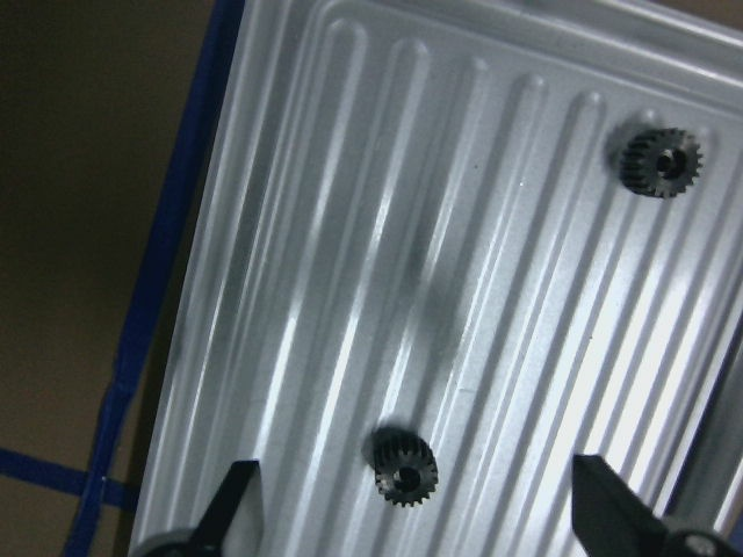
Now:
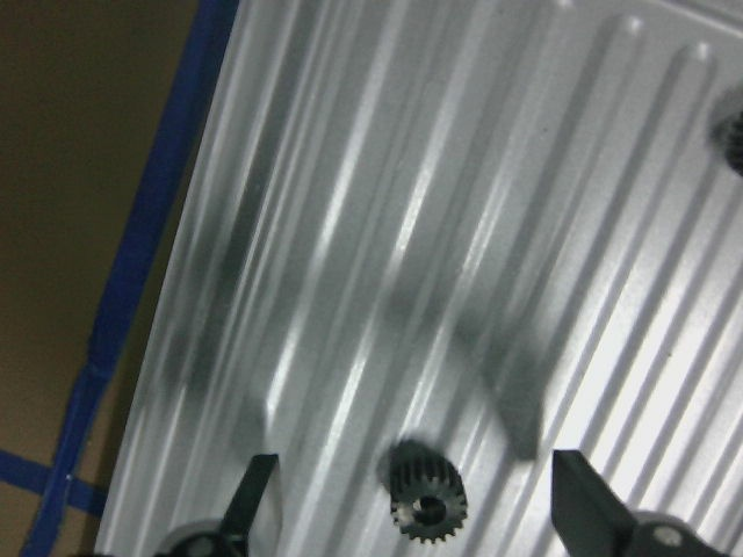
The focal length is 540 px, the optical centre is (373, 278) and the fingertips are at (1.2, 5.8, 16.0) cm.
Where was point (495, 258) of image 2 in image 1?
[444, 270]
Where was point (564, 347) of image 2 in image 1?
[507, 338]
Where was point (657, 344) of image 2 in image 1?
[581, 330]
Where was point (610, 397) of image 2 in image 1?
[547, 375]
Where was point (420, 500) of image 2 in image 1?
[399, 471]
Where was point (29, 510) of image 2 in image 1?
[70, 510]
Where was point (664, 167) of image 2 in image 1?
[572, 189]
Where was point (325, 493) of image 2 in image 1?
[321, 474]
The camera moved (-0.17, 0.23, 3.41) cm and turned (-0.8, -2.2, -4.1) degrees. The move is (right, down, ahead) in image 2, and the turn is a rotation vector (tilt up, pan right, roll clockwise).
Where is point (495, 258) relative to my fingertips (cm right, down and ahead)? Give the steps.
Same point in image 1: (444, 270)
Lens distortion: small
Without the rotation = (444, 270) rotated by (0.8, 2.2, 4.1) degrees = (466, 268)
Shift in x = 466 − 495 = -29 px
Pixels from centre = 466 − 373 = 93 px
Depth = (focal length × move right − pixels from centre × move ahead) / shift = (540 × (-0.17) − 93 × 3.41) / (-29) = (-91.8 − 317.13) / (-29) = -408.93 / (-29) = 14.1 cm
Right of the camera = (x − centre x) × depth / focal length = (495 − 373) × 14.1 / 540 = 3.2 cm
Down from the camera = (y − centre y) × depth / focal length = (258 − 278) × 14.1 / 540 = -0.5 cm
From the fingertips = (right, down, depth) − fingertips = (3.2, -0.5, 14.1) − (1.2, 5.8, 16.0) = (2.0, -6.3, -1.9) cm
Between the fingers? no
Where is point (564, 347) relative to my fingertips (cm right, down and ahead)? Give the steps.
Same point in image 1: (507, 338)
Lens distortion: small
Without the rotation = (507, 338) rotated by (0.8, 2.2, 4.1) degrees = (525, 341)
Shift in x = 525 − 564 = -39 px
Pixels from centre = 525 − 373 = 152 px
Depth = (focal length × move right − pixels from centre × move ahead) / shift = (540 × (-0.17) − 152 × 3.41) / (-39) = (-91.8 − 518.32) / (-39) = -610.12 / (-39) = 15.6 cm
Right of the camera = (x − centre x) × depth / focal length = (564 − 373) × 15.6 / 540 = 5.5 cm
Down from the camera = (y − centre y) × depth / focal length = (347 − 278) × 15.6 / 540 = 2.0 cm
From the fingertips = (right, down, depth) − fingertips = (5.5, 2.0, 15.6) − (1.2, 5.8, 16.0) = (4.3, -3.8, -0.4) cm
Between the fingers? no
